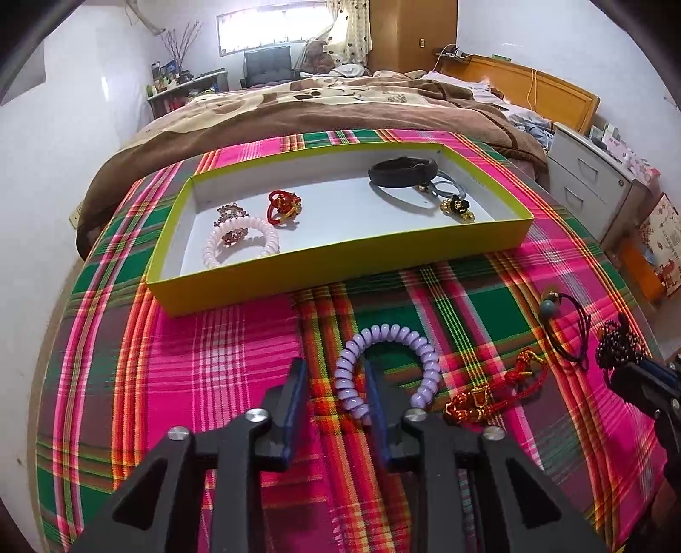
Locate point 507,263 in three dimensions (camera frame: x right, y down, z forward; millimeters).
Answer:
(133, -26, 172)

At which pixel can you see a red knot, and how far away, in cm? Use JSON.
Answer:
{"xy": [282, 206], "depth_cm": 19.8}

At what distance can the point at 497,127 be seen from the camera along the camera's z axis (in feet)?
2.190

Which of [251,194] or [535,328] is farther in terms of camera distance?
[251,194]

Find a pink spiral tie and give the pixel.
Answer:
(240, 242)

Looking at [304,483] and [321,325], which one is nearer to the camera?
[304,483]

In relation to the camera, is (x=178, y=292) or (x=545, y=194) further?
(x=545, y=194)

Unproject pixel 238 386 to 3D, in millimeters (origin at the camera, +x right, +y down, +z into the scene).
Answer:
(-51, 46, 122)

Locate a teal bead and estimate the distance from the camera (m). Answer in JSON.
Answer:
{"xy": [547, 309], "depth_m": 0.134}

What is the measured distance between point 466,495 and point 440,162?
1.002 feet

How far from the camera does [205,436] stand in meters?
0.070

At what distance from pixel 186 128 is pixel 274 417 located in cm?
88.7

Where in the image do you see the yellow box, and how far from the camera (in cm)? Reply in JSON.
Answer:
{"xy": [340, 272], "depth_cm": 15.4}

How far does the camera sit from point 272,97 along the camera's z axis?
31.66 inches

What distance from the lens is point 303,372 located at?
0.354 feet

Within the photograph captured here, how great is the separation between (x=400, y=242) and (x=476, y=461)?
0.388ft

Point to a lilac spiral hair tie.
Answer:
(385,362)

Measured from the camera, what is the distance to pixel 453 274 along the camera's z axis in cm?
16.6

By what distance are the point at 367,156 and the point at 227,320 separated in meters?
0.210

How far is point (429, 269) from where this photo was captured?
0.169 metres

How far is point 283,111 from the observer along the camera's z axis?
2.143 feet

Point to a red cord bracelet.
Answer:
[498,391]

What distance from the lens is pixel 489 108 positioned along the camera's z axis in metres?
0.838
